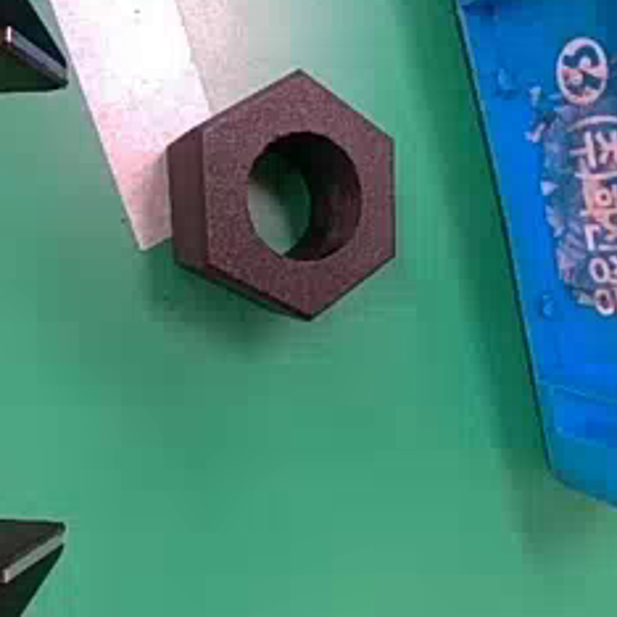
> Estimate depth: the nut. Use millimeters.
220 mm
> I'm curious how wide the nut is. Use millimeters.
95 mm
